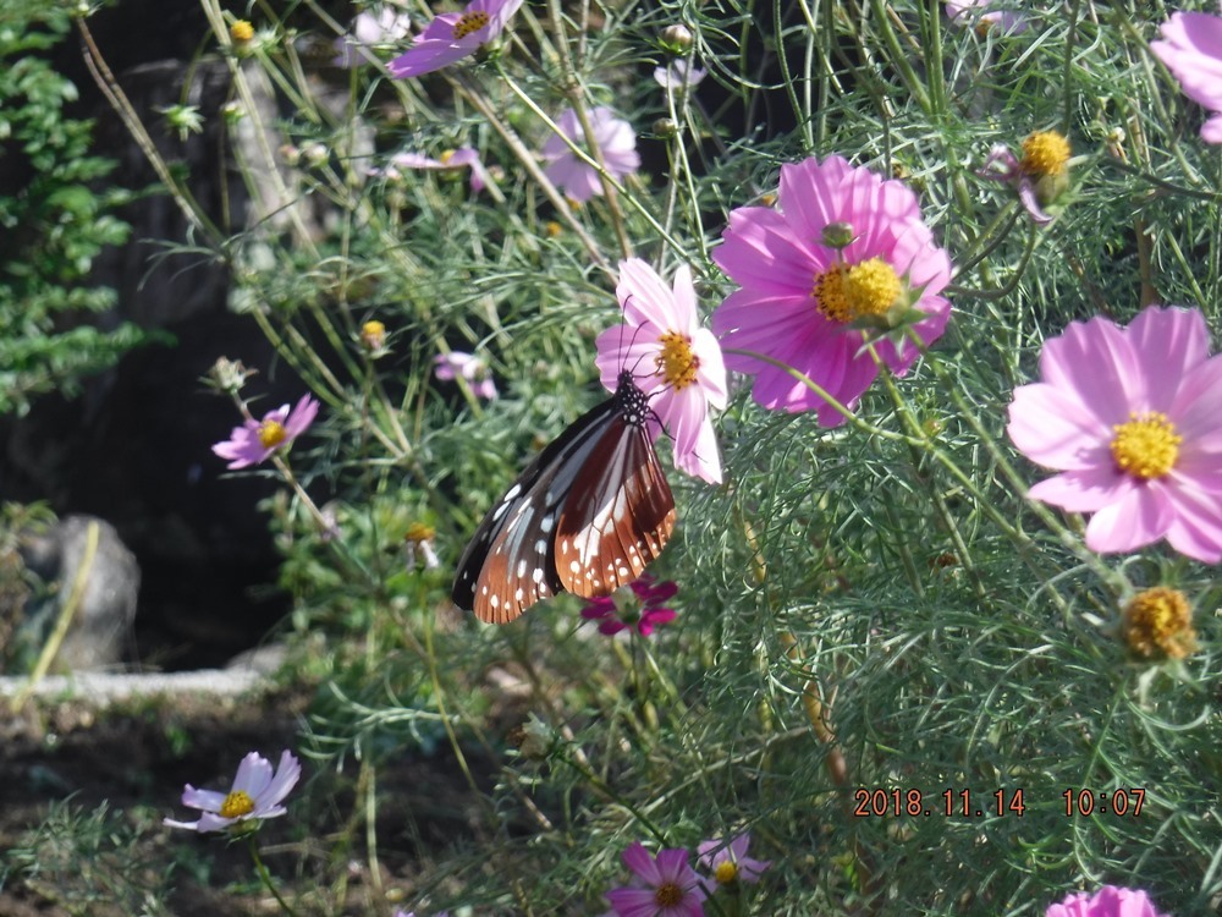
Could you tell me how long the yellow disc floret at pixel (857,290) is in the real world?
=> 0.022 m
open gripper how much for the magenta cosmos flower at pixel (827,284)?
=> 0.069 m
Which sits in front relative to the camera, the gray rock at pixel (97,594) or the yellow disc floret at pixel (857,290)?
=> the yellow disc floret
